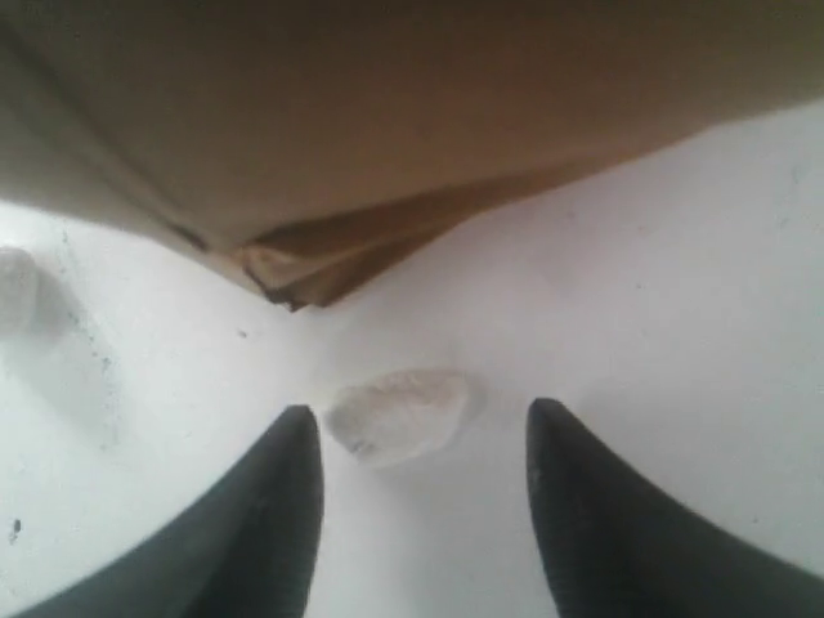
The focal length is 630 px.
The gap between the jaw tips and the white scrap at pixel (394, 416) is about 0.7 in.
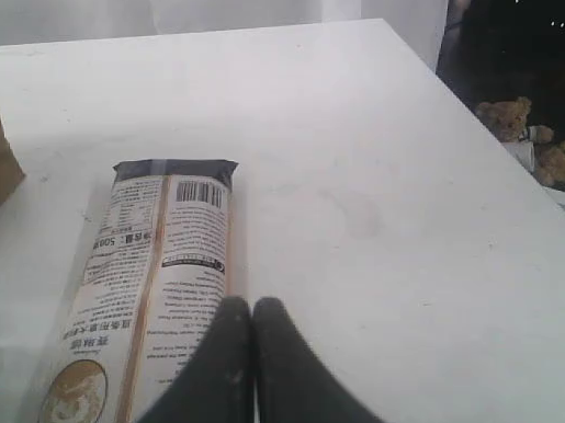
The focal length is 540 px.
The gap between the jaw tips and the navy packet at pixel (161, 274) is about 7.5 in.
